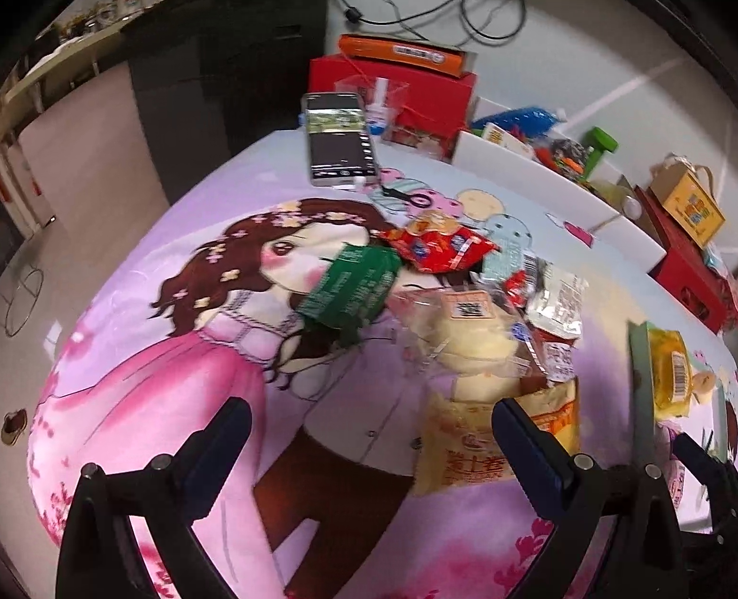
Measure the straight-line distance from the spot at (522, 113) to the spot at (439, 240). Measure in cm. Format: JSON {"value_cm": 51.2}
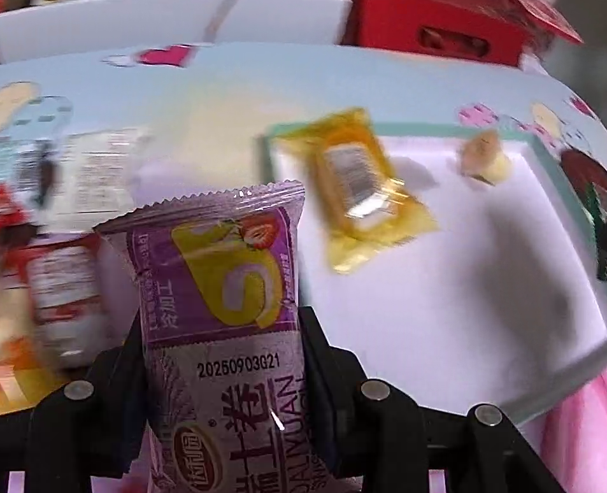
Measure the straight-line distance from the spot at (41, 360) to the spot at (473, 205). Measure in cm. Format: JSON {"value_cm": 32.1}
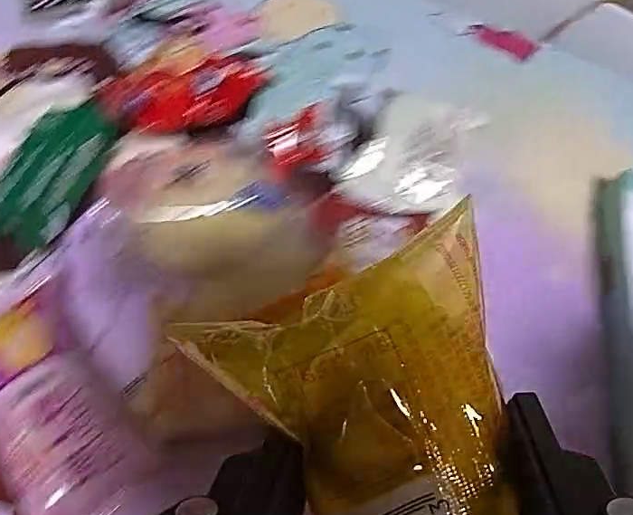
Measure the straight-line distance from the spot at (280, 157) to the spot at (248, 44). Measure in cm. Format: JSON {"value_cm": 13.2}
